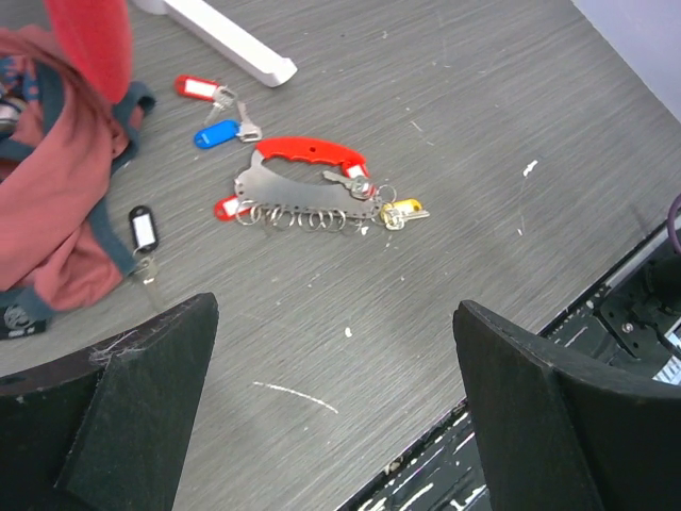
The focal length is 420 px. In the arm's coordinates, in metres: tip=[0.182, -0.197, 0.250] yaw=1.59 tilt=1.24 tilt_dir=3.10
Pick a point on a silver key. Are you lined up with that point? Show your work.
Silver key: at (249, 132)
Going straight down, the gripper lands at: (281, 367)
Offset right in the picture: about -0.048 m
Offset up in the picture: about 0.236 m
Picture right, in the arm's axes = (cos(yaw), sin(yaw)) = (cos(1.59), sin(1.59)) = (-0.019, 1.000)
Picture up, in the arm's axes = (-sin(yaw), cos(yaw)) = (-1.000, -0.019)
Move = offset right * picture right + offset up * picture up = -0.048 * (-0.019, 1.000) + 0.236 * (-1.000, -0.019) = (-0.235, -0.052) m
New position = tip + move = (0.182, -0.197) + (-0.235, -0.052) = (-0.053, -0.249) m
Distance to move = sqrt((-0.235)^2 + (-0.052)^2) = 0.241 m
Lined up (within 0.02 m)? 0.241 >= 0.02, so no
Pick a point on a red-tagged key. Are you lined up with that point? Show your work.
Red-tagged key: at (195, 87)
Going straight down, the gripper lands at: (281, 367)
Offset right in the picture: about -0.108 m
Offset up in the picture: about 0.278 m
Picture right, in the arm's axes = (cos(yaw), sin(yaw)) = (cos(1.59), sin(1.59)) = (-0.019, 1.000)
Picture up, in the arm's axes = (-sin(yaw), cos(yaw)) = (-1.000, -0.019)
Move = offset right * picture right + offset up * picture up = -0.108 * (-0.019, 1.000) + 0.278 * (-1.000, -0.019) = (-0.276, -0.113) m
New position = tip + move = (0.182, -0.197) + (-0.276, -0.113) = (-0.094, -0.310) m
Distance to move = sqrt((-0.276)^2 + (-0.113)^2) = 0.298 m
Lined up (within 0.02 m)? 0.298 >= 0.02, so no
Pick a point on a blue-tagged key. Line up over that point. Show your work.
Blue-tagged key: at (218, 133)
Going straight down, the gripper lands at: (281, 367)
Offset right in the picture: about -0.079 m
Offset up in the picture: about 0.228 m
Picture right, in the arm's axes = (cos(yaw), sin(yaw)) = (cos(1.59), sin(1.59)) = (-0.019, 1.000)
Picture up, in the arm's axes = (-sin(yaw), cos(yaw)) = (-1.000, -0.019)
Move = offset right * picture right + offset up * picture up = -0.079 * (-0.019, 1.000) + 0.228 * (-1.000, -0.019) = (-0.226, -0.083) m
New position = tip + move = (0.182, -0.197) + (-0.226, -0.083) = (-0.044, -0.280) m
Distance to move = sqrt((-0.226)^2 + (-0.083)^2) = 0.241 m
Lined up before moving (within 0.02 m)? 0.241 >= 0.02, so no
